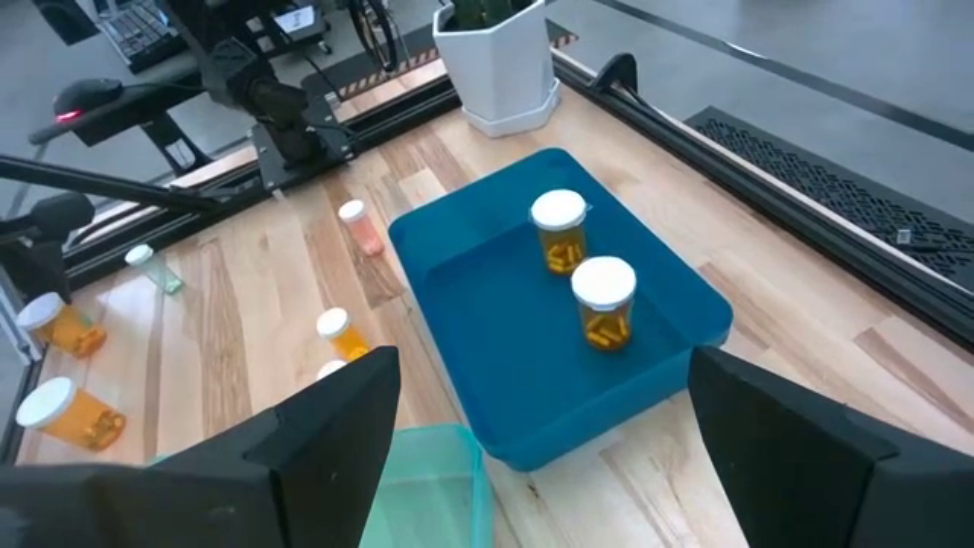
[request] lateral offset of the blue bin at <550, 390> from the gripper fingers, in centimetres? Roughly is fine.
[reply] 3 to the right
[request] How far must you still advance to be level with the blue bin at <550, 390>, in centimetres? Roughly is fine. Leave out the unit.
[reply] 24
